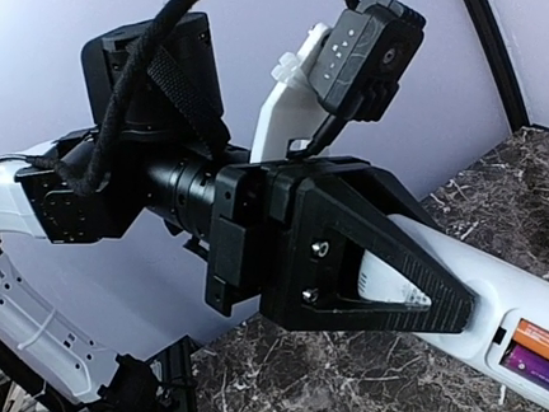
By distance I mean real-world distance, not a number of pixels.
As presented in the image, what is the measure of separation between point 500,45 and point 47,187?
724mm

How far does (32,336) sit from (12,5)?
0.440m

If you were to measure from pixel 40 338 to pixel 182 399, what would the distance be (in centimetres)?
25.4

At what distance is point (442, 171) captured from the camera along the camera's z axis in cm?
73.0

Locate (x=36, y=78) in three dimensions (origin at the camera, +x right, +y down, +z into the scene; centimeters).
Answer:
(-33.4, -18.3, 53.4)

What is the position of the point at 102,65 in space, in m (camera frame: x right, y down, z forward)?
(-0.090, -0.075, 0.210)

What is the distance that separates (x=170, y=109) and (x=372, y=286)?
13.0 centimetres

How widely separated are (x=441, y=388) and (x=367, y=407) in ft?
0.269

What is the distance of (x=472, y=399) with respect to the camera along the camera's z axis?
36.1 centimetres

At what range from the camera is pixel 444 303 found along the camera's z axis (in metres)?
0.150

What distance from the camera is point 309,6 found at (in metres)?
0.596

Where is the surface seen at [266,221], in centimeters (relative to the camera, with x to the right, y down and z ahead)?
(-0.3, 0.6, 17.6)

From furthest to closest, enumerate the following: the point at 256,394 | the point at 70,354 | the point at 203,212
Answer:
1. the point at 256,394
2. the point at 70,354
3. the point at 203,212

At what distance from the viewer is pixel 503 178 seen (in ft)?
1.982

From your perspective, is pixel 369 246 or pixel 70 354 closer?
pixel 369 246

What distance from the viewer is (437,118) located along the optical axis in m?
0.701

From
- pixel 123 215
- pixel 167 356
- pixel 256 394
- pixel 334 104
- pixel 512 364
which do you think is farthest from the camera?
pixel 167 356

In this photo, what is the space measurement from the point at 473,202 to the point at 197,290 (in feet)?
1.500

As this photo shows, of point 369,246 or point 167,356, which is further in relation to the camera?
point 167,356

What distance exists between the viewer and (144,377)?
0.474 m

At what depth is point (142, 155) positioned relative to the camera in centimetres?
24.8

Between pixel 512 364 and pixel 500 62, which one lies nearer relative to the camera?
pixel 512 364

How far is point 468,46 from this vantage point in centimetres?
67.4
